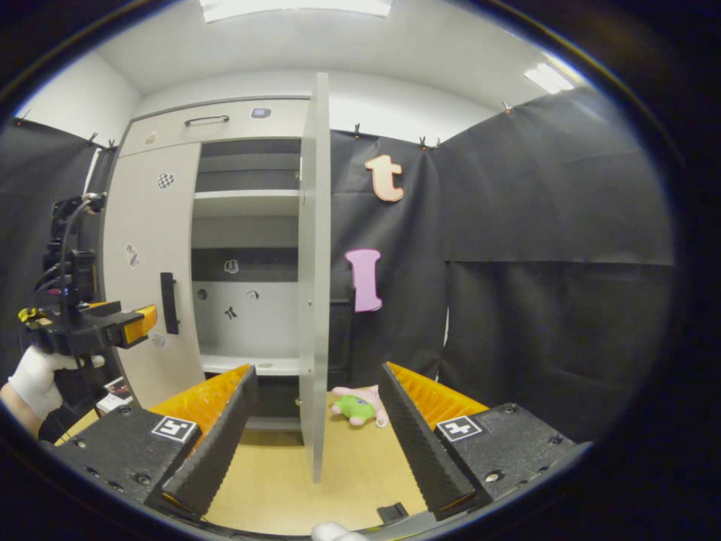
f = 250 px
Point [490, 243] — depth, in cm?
Approx. 78.8 cm

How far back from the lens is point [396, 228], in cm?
Approx. 88.0 cm

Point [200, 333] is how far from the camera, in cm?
Approx. 55.3 cm

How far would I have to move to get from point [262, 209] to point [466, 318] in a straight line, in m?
Approx. 0.837 m

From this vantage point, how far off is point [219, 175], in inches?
Approx. 19.7 in

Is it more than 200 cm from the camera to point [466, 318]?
Nope

